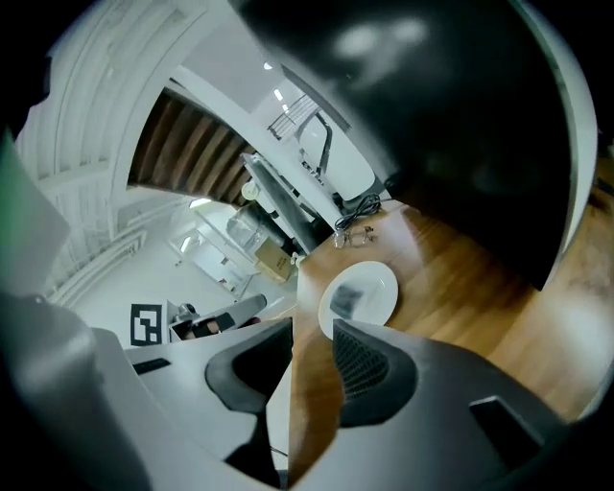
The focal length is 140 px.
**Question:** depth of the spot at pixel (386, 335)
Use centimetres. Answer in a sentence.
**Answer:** The camera sees the spot at pixel (386, 335) at a depth of 6.9 centimetres.

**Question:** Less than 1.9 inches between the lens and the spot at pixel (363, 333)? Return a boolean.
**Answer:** false

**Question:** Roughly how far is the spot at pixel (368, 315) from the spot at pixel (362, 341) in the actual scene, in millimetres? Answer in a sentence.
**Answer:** The spot at pixel (362, 341) lies at a distance from the spot at pixel (368, 315) of about 163 millimetres.

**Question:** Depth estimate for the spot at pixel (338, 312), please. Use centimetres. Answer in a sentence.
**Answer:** The z-distance from the camera to the spot at pixel (338, 312) is 25.2 centimetres.

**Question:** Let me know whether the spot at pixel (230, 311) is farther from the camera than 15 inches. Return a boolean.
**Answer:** false

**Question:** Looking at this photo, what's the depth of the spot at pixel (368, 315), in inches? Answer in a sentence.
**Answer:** Looking through the camera, the spot at pixel (368, 315) is about 8.1 inches away.

